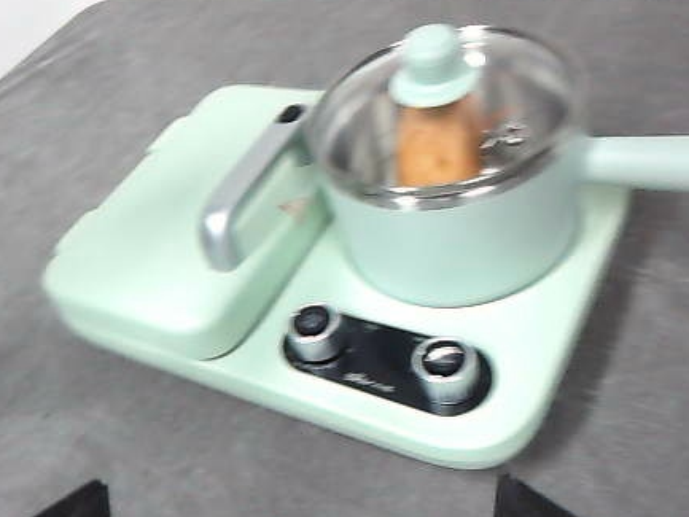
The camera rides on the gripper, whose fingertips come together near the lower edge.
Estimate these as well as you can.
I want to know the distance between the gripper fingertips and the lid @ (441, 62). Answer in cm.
Approximately 32.2 centimeters.
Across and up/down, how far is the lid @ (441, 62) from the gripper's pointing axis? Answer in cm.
7.5 centimeters right; 6.6 centimeters up.
